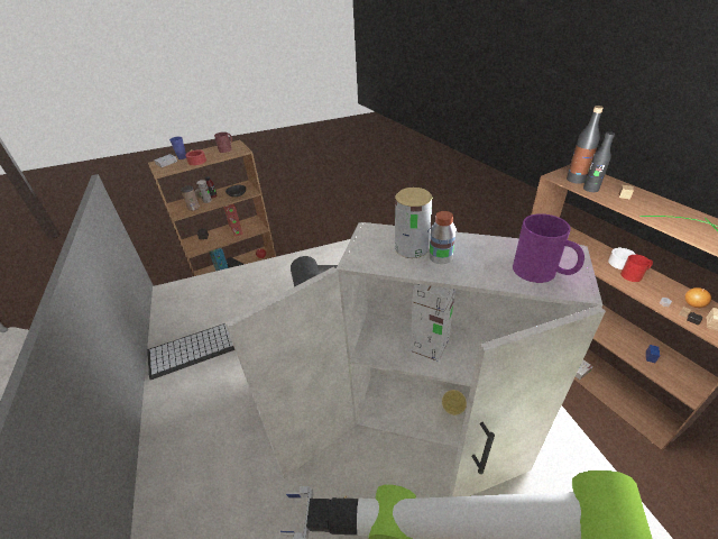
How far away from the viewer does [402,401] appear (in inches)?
45.69

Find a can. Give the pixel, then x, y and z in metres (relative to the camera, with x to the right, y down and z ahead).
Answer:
[412, 221], at (0.095, -0.085, 0.725)

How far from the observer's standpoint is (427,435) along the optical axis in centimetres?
107.8

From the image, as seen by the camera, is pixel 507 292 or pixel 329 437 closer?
pixel 507 292

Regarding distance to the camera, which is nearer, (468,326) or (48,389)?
(48,389)

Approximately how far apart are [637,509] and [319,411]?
0.633 meters

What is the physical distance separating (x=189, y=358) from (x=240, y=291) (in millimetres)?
350

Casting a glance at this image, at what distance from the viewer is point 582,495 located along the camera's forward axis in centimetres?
57.2

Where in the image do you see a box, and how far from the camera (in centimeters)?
(431,320), 85.5 centimeters

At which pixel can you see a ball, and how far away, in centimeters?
[453, 402], 108.1 centimeters

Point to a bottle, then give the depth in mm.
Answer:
(442,238), 727 mm

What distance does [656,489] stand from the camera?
1622 millimetres

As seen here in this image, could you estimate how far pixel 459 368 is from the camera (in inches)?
35.73

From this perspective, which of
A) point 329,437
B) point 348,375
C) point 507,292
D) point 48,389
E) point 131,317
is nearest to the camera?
point 507,292

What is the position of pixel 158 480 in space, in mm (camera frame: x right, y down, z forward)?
(-511, 536, 1032)

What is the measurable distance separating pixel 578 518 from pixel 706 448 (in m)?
1.716

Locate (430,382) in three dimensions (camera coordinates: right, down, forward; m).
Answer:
(0.207, 0.328, 1.177)

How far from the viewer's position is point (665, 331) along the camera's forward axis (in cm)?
223.9

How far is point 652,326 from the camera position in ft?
7.462

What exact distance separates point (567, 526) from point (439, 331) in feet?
1.283

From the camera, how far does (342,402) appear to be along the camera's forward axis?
39.96 inches
